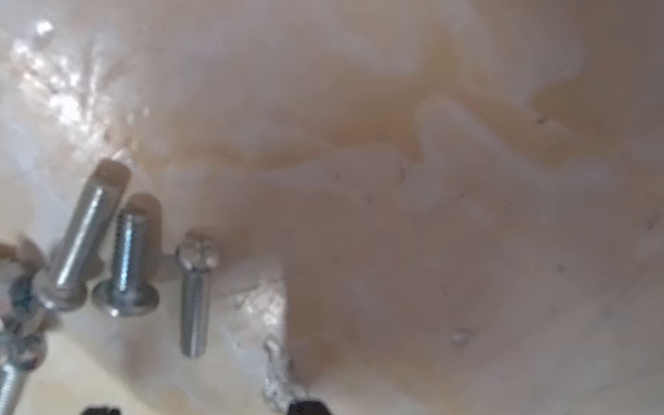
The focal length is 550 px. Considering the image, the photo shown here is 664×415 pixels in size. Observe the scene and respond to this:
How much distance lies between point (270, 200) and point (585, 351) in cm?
6.2

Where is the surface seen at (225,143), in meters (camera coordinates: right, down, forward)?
(-0.018, -0.010, 0.088)

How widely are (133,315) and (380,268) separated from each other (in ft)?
0.150

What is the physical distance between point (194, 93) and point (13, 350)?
0.194ft

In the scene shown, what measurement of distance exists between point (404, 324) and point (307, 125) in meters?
0.040

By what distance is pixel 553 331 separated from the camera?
112 millimetres

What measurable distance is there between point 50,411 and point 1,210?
4.4 centimetres

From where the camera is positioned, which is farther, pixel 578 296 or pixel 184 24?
pixel 578 296

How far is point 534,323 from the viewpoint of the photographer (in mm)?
111

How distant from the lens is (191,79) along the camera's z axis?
0.269 feet

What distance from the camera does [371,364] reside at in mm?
111

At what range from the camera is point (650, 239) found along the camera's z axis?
106 millimetres

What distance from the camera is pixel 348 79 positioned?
0.282ft

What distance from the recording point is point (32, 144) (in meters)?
0.082

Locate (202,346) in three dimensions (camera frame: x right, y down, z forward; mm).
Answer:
(-25, 24, 105)

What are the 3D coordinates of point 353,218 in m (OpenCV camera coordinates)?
(0.003, 0.001, 0.097)

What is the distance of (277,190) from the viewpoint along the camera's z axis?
9.3 cm

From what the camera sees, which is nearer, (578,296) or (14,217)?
(14,217)

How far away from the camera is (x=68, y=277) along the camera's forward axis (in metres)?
0.094

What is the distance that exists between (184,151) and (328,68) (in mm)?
26
